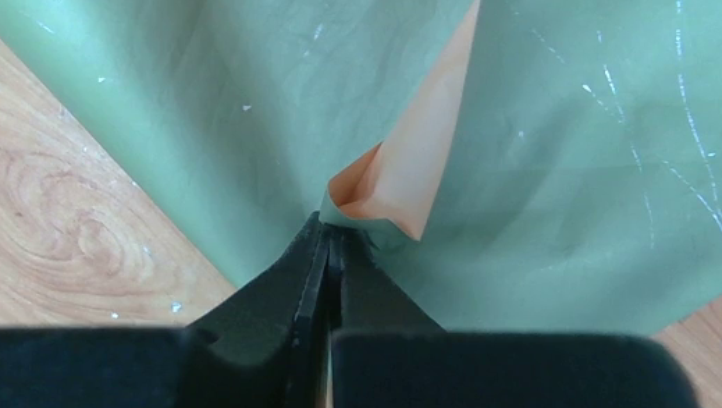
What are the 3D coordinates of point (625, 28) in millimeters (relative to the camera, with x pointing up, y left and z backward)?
(43, -64, -142)

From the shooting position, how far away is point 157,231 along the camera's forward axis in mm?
155

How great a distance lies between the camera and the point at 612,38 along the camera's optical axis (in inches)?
5.60

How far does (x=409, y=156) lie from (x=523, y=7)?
1.85 inches

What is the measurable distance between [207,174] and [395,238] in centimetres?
4.8

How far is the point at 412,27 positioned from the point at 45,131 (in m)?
0.097

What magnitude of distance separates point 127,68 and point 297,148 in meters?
0.045

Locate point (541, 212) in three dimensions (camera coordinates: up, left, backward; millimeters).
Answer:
(-2, -44, -147)

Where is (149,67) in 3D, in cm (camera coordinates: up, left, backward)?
(3.3, 5.1, -14.0)

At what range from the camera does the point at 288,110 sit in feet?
0.491

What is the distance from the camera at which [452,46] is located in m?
0.146

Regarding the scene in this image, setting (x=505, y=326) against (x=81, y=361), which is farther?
(x=505, y=326)

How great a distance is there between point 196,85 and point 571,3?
0.094 meters

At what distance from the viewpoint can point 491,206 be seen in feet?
0.478

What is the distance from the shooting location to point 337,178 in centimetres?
14.1

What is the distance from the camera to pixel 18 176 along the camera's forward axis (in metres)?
0.152

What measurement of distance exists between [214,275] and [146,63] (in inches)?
2.21

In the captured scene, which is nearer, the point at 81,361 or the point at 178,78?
the point at 81,361

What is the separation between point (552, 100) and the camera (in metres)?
0.144

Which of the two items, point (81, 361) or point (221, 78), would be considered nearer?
point (81, 361)

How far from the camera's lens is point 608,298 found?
0.151 metres
